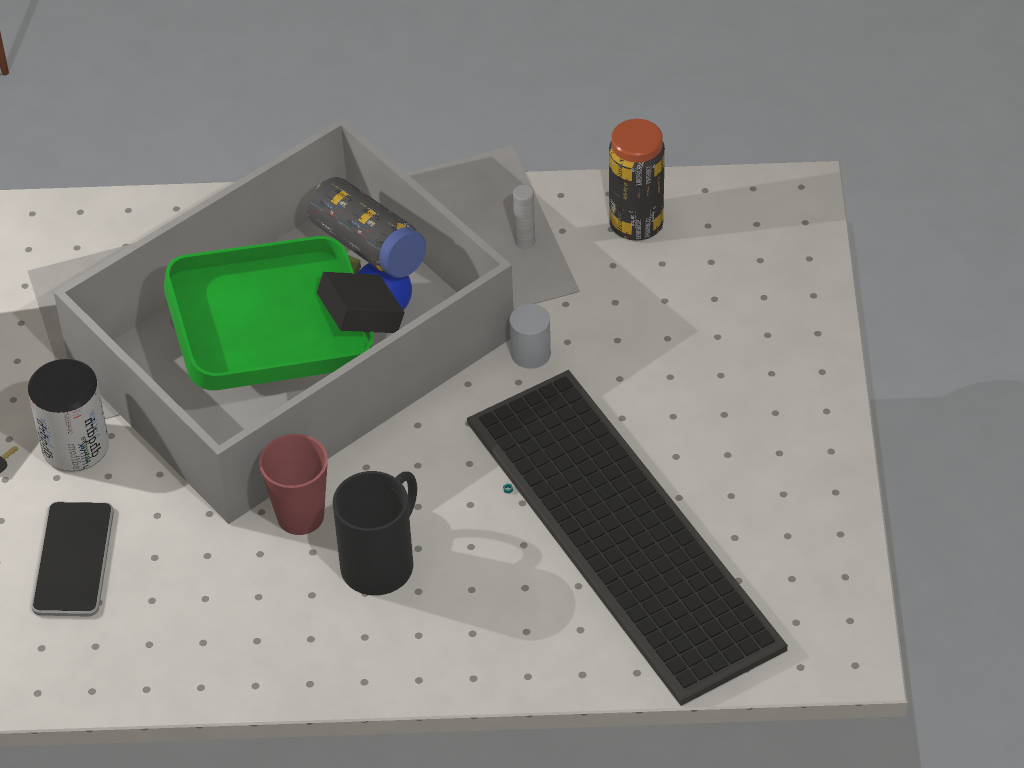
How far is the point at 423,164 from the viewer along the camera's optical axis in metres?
4.725

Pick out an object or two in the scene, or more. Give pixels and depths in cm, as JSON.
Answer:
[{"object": "tray", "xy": [259, 313], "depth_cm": 339.2}, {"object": "cylinder", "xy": [524, 216], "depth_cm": 352.6}]

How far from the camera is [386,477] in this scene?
3225mm

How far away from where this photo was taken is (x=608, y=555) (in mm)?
3270

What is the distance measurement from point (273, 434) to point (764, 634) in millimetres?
557

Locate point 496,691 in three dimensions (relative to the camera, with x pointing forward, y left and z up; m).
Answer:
(3.185, 0.016, -0.315)

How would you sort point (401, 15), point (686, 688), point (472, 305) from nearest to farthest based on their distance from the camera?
point (686, 688), point (472, 305), point (401, 15)

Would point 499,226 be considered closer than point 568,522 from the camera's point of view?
No

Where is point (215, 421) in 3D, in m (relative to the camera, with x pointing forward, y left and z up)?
(3.416, 0.326, -0.041)

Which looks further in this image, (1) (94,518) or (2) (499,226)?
(2) (499,226)

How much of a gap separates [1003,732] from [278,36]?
5.454 feet

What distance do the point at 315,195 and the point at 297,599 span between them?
495 mm

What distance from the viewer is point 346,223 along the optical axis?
135.99 inches

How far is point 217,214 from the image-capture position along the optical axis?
3483mm

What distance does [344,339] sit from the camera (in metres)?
3.391

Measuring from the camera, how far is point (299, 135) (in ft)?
15.653

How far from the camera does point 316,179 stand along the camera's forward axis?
356.7cm

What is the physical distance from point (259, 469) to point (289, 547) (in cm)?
8.9
